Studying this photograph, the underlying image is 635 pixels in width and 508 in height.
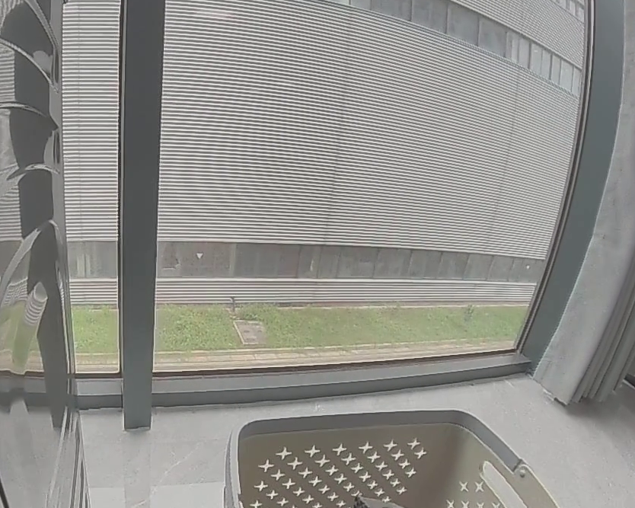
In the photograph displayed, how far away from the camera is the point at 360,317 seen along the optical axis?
3.879 ft

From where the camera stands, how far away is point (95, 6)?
604 mm

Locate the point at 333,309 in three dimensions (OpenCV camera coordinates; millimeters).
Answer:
(48, 152, 1129)

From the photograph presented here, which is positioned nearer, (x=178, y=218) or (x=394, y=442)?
(x=394, y=442)

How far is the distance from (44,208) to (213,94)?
613mm

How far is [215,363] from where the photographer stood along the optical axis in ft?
3.325

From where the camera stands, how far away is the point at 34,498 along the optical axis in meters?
0.197

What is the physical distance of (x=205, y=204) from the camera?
87.3 centimetres

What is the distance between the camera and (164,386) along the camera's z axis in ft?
2.971

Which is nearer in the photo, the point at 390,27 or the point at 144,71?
the point at 144,71

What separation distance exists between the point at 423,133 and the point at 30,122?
100.9 centimetres

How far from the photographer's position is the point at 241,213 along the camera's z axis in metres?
0.921

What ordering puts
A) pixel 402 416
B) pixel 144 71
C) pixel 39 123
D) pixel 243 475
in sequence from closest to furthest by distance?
pixel 39 123 < pixel 243 475 < pixel 402 416 < pixel 144 71

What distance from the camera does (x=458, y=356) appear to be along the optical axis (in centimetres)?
144.1

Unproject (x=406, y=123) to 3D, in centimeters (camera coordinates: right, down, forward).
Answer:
(23.9, -32.9, 105.7)

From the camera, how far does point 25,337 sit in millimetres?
211

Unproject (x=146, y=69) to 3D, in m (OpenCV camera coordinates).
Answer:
(-0.260, -0.319, 0.600)

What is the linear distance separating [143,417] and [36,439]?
25.48 inches

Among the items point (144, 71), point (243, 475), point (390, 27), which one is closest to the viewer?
point (243, 475)

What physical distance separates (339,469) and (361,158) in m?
0.732

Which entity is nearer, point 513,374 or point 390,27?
point 390,27

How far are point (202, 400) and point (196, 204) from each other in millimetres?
493

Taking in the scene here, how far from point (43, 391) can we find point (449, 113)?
114.7 centimetres
